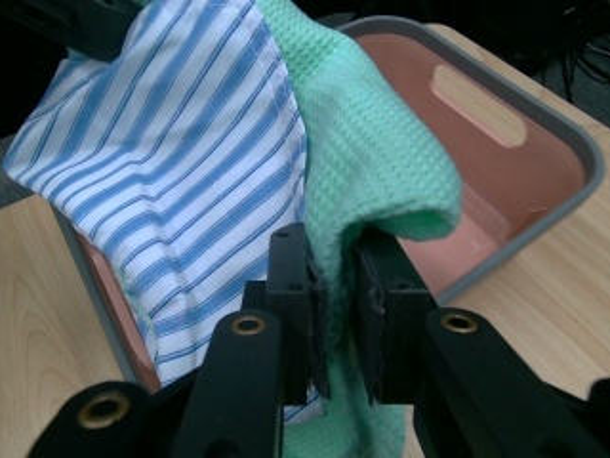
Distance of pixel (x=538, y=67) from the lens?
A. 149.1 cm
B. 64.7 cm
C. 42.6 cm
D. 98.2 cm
A
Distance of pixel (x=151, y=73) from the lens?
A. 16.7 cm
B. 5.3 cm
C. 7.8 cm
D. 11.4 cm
D
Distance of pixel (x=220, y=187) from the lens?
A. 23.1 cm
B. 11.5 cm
B
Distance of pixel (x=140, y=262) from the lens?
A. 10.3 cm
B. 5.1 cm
A
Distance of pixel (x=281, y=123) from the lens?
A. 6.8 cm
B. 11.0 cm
B
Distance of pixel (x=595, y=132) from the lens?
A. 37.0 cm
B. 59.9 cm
A
